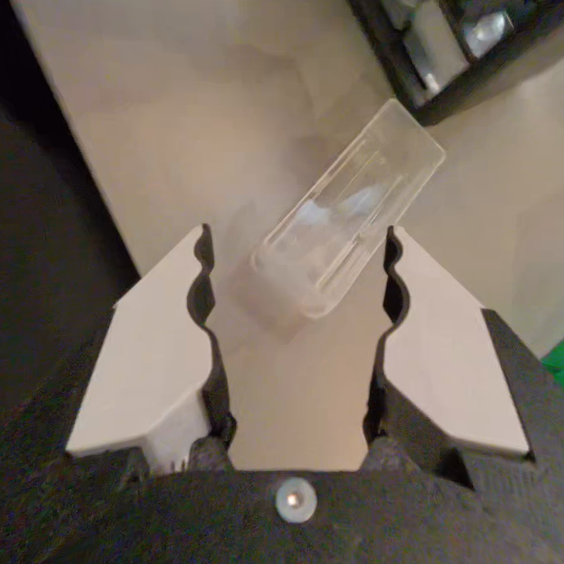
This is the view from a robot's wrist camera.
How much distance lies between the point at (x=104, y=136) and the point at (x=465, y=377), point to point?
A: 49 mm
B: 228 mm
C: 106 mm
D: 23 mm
B: 228 mm
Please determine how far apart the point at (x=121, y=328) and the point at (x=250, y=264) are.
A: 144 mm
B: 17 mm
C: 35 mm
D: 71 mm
A: 144 mm
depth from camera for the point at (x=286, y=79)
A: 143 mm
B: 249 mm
B: 249 mm
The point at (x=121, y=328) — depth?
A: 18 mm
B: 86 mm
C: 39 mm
B: 86 mm
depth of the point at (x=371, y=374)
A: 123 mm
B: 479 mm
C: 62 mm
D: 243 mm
D: 243 mm
